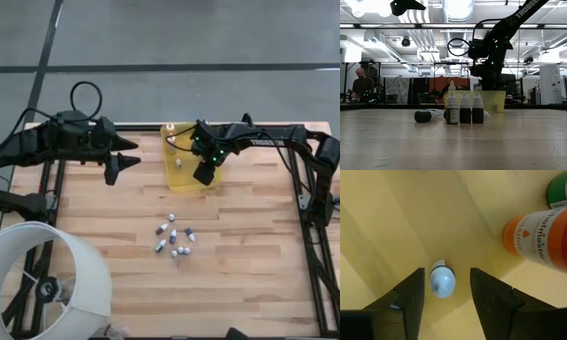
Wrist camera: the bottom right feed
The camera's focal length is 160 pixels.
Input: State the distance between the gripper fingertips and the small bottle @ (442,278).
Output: 1.1 cm.
